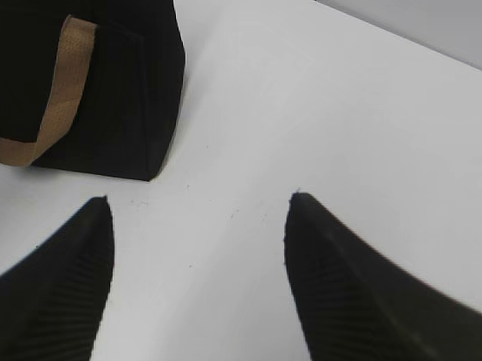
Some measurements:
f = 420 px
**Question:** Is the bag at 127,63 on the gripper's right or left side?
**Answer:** left

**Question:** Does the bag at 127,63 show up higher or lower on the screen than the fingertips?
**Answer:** higher

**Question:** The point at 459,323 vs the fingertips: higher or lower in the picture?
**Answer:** lower

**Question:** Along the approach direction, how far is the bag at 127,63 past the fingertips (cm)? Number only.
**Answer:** 24.4

